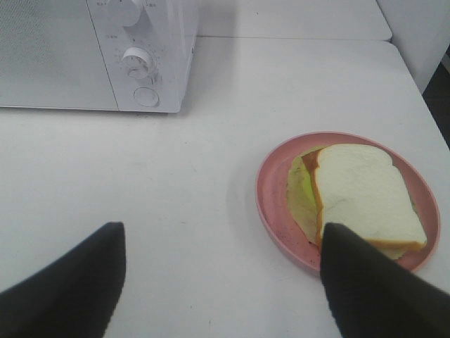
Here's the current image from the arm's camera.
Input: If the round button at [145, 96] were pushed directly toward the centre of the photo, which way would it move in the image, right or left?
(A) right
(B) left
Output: A
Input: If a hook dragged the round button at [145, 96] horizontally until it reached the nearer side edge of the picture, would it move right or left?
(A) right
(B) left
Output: B
